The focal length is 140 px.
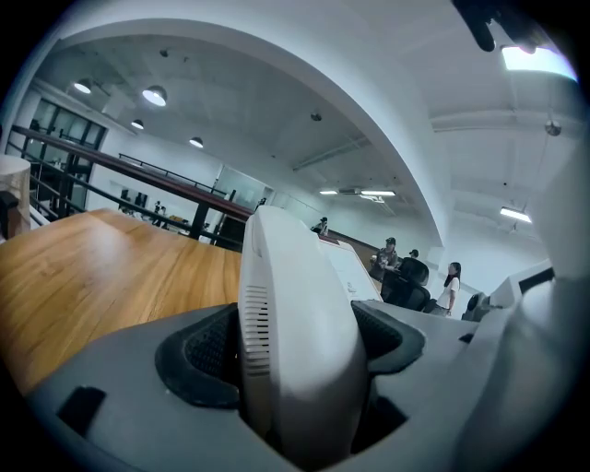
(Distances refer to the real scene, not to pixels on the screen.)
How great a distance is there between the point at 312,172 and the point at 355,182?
2.031 metres

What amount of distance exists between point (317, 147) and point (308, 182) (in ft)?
9.889

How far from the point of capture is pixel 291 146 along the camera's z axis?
445.7cm

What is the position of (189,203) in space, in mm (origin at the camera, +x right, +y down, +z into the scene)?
(-4691, -1413, 5231)

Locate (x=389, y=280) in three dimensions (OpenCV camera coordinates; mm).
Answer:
(921, 448, 1175)

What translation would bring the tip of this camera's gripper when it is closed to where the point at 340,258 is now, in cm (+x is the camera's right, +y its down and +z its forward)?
(4.3, -2.7, 4.2)

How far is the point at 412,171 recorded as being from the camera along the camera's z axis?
1.313m

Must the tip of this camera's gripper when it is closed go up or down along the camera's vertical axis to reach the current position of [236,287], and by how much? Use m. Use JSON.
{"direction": "down", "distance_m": 0.128}

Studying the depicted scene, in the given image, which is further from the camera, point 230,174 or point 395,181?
point 230,174

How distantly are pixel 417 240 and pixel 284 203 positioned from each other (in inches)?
230.18

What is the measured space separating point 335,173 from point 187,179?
6.209 metres

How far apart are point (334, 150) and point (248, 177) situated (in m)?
4.257

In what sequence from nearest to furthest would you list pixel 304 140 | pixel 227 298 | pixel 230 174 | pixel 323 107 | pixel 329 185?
pixel 227 298 → pixel 323 107 → pixel 304 140 → pixel 230 174 → pixel 329 185

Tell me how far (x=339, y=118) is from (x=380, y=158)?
1434 mm

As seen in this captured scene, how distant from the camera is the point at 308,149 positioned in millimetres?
4299

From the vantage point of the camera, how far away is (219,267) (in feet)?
1.672

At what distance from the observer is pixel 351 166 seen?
4009 millimetres

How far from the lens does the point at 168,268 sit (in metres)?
0.338

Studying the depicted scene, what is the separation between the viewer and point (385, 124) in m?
1.004

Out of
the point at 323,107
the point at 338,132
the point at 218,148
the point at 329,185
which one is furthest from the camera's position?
the point at 329,185

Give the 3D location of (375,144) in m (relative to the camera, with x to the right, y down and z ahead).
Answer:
(0.848, -0.961, 1.197)

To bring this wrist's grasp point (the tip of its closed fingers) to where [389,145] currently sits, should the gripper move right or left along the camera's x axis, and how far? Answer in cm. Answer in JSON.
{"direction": "right", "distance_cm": 94.8}

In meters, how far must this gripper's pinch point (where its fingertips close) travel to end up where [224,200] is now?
0.811

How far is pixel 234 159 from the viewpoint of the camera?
5381 mm

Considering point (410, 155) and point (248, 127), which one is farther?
point (248, 127)

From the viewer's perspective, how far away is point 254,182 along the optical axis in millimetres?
6380

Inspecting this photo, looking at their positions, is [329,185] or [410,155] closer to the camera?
[410,155]
